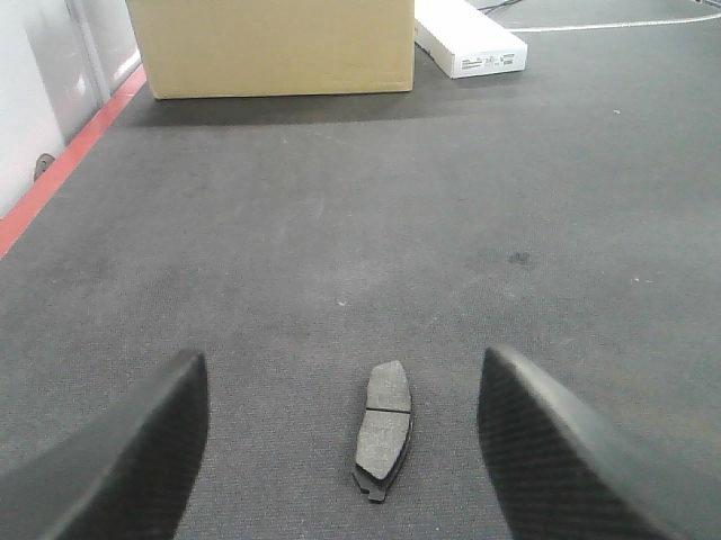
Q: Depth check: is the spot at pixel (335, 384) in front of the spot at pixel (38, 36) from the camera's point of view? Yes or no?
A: yes
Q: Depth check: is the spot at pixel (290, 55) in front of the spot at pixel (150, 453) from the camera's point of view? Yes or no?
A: no
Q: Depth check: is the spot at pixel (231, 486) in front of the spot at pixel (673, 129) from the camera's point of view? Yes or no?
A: yes
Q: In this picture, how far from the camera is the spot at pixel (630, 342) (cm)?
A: 41.7
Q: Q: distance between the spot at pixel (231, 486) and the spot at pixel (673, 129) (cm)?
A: 75.1
